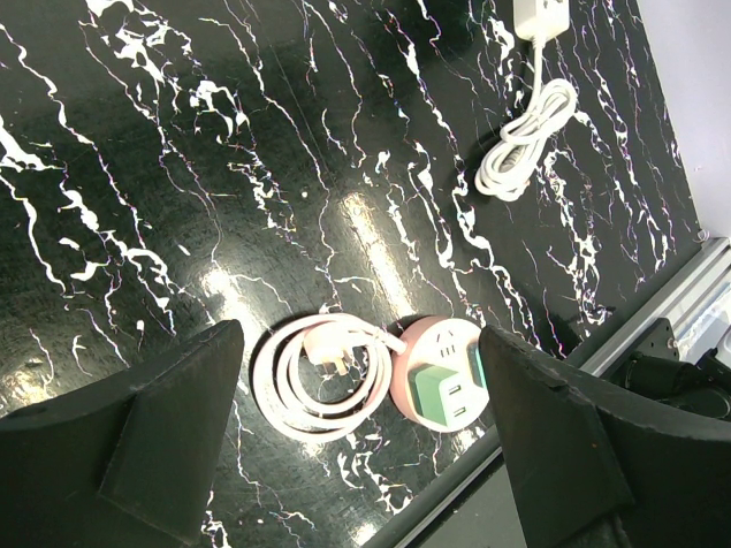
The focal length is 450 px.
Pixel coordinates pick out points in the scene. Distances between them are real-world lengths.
* **direct distance the point at x=177, y=451–the point at x=395, y=500:** 35 cm.
* **range offset the point at x=296, y=211 behind the point at x=150, y=524:** 27 cm.
* **the point at x=395, y=500 depth value:** 40 cm.
* **range to the point at x=299, y=229:** 36 cm.
* **shallower of the point at x=177, y=451 and the point at x=560, y=328:** The point at x=177, y=451.
* **distance from camera to the point at x=339, y=456:** 37 cm.
